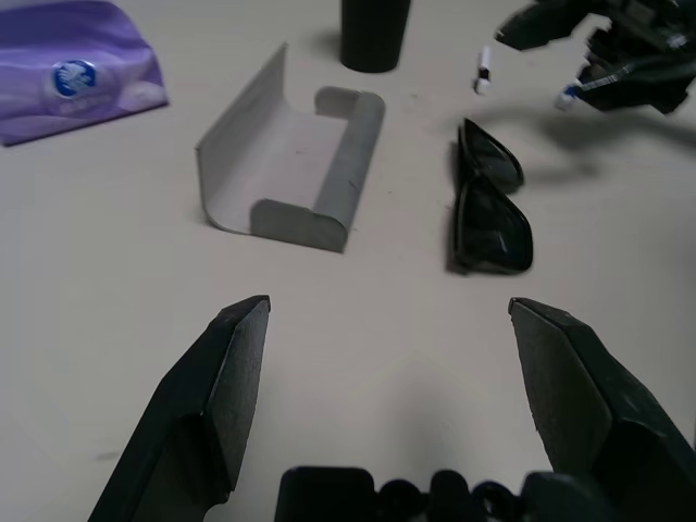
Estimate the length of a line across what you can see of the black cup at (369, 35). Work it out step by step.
True size ≈ 5.7 cm
Endpoints: (342, 35), (403, 36)
Size in the image = √((403 - 342)² + (36 - 35)²) = 61 px
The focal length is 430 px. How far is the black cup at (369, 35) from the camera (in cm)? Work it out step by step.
Depth = focal length × true size / size in the image = 430 × 5.7 / 61 = 40.2 cm
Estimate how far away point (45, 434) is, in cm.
16.4
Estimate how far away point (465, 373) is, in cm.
19.6
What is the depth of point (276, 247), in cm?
24.3
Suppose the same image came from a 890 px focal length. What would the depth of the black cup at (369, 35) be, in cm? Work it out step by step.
Depth = focal length × true size / size in the image = 890 × 5.7 / 61 = 83.2 cm
